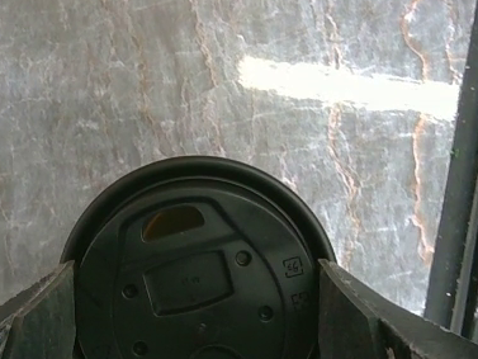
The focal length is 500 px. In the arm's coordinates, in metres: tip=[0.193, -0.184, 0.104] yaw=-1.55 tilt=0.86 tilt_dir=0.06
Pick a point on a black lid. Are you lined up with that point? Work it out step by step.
Black lid: at (198, 250)
Going straight down, the gripper lands at: (198, 275)
Error right in the picture ≈ 0.000 m
Error up in the picture ≈ 0.008 m
Picture right, in the arm's axes = (cos(yaw), sin(yaw)) = (cos(-1.55), sin(-1.55)) = (0.021, -1.000)
Picture up, in the arm's axes = (-sin(yaw), cos(yaw)) = (1.000, 0.021)
Move = error right × picture right + error up × picture up = 0.000 × (0.021, -1.000) + 0.008 × (1.000, 0.021) = (0.008, 0.000) m
New position = tip + move = (0.193, -0.184) + (0.008, 0.000) = (0.201, -0.184) m
Distance to move = √(0.008² + 0.000²) = 0.008 m
Lined up (within 0.02 m)? 0.008 < 0.02, so yes
